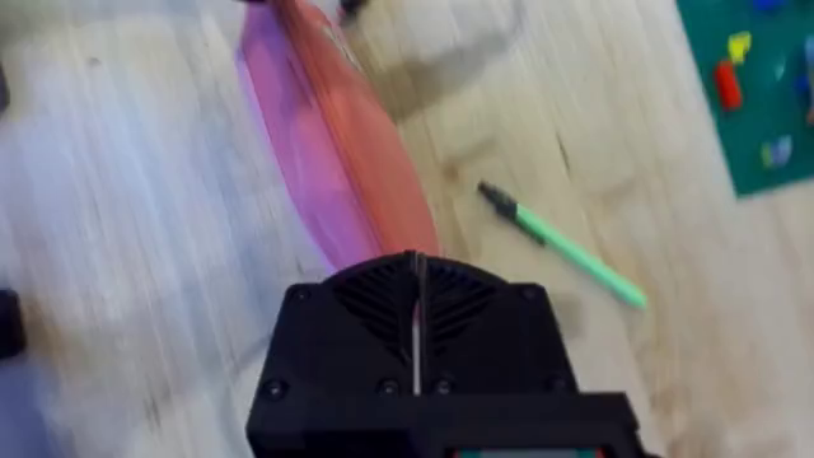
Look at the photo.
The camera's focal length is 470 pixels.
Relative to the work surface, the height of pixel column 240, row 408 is 0.0 inches.
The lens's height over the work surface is 13.4 inches.
